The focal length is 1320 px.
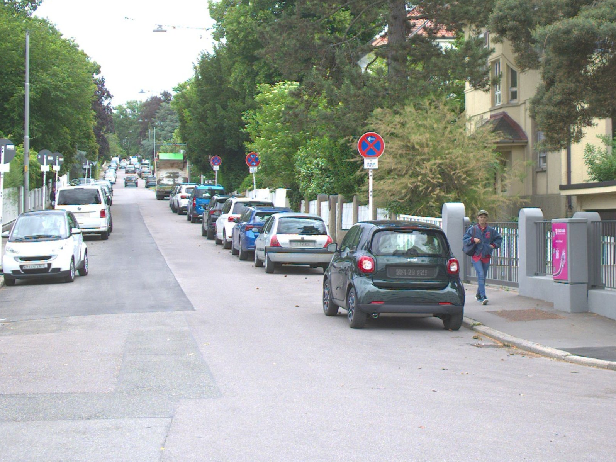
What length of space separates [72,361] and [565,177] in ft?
90.6

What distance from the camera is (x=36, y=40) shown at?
208 feet

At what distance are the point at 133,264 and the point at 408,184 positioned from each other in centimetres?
752

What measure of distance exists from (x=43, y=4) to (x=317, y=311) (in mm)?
55214

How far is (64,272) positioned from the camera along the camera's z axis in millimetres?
28357

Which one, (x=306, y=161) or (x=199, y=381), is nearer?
(x=199, y=381)

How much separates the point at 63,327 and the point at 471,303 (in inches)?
291

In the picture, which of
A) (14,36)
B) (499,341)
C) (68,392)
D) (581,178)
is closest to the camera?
(68,392)

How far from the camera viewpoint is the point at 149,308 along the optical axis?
22077 mm

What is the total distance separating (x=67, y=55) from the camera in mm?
66737

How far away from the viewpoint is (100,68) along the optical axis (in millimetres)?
65654

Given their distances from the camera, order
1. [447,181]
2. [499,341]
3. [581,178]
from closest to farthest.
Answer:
1. [499,341]
2. [447,181]
3. [581,178]

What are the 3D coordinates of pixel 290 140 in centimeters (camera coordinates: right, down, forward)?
(-70, -352, 5190)

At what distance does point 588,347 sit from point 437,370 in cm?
308

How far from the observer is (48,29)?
64.5 meters

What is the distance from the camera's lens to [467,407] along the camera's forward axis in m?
11.3

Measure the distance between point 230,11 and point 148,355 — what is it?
59.5 metres

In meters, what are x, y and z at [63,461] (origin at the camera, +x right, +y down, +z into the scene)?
(-1.56, 1.46, 8.46)

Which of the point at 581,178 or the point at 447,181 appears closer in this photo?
the point at 447,181

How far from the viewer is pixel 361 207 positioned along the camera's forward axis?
136ft

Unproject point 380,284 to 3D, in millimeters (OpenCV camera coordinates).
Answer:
(1031, 748, 18676)

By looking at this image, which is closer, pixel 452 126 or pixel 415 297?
pixel 415 297

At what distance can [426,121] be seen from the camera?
34.8 metres
